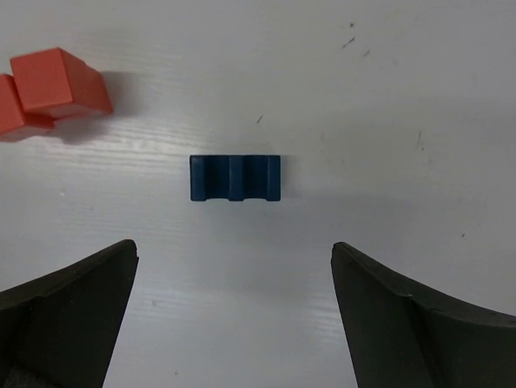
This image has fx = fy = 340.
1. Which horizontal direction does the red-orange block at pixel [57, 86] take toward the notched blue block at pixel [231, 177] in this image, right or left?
Right
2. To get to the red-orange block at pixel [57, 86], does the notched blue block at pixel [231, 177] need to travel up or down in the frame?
Up
